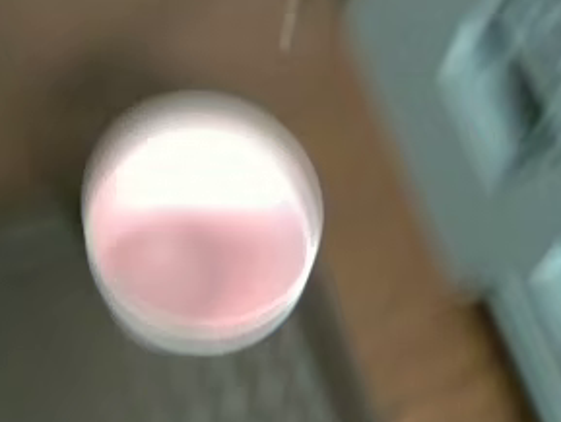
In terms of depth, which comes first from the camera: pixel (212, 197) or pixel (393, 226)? pixel (212, 197)
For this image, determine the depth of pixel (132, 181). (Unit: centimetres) ~20.7 centimetres
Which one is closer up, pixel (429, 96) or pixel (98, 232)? pixel (98, 232)
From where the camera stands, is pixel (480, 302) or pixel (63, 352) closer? pixel (63, 352)
